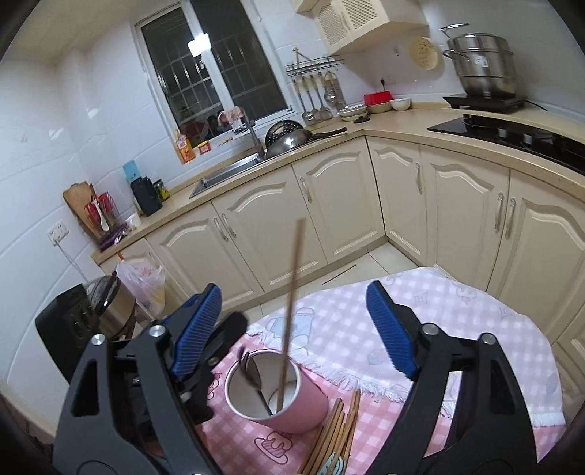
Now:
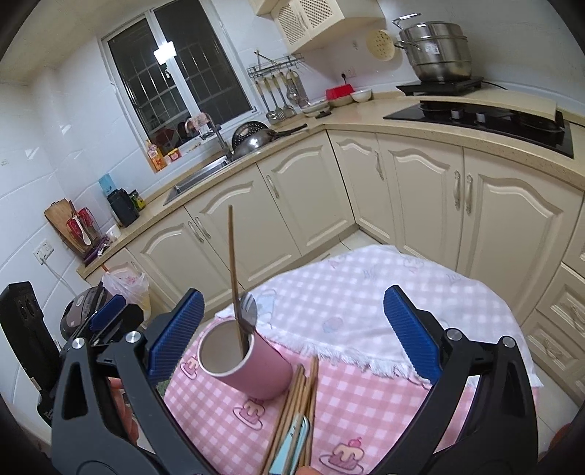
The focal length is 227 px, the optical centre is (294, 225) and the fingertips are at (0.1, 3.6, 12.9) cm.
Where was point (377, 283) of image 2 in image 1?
[428, 312]
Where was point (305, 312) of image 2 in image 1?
[348, 339]
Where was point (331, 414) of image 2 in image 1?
[368, 453]
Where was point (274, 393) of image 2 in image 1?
[306, 428]
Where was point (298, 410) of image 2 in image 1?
[332, 449]
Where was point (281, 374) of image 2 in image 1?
[317, 408]
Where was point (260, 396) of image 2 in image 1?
[291, 431]
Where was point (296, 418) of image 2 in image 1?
[330, 458]
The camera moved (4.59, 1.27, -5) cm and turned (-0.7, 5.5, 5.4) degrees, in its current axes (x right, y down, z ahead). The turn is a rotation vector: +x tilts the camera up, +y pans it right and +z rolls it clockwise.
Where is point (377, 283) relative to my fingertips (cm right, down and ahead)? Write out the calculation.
Same point in image 1: (428, 312)
Lens distortion: too large to triangulate
Depth by eye ≈ 33.8 cm
Right of the camera ≈ 13.3 cm
Down from the camera ≈ 9.3 cm
From the fingertips = (right, down, depth) - fingertips = (13.3, 9.3, 33.8) - (0.1, 3.6, 12.9) = (13.2, 5.7, 20.9) cm
Between the fingers? no
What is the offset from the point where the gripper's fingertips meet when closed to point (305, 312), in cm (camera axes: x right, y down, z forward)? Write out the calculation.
Same point in image 1: (348, 339)
Lens distortion: too large to triangulate
Depth by eye ≈ 34.9 cm
Right of the camera ≈ 1.8 cm
Down from the camera ≈ 14.2 cm
From the fingertips = (right, down, depth) - fingertips = (1.8, 14.2, 34.9) - (0.1, 3.6, 12.9) = (1.7, 10.6, 22.0) cm
Between the fingers? no
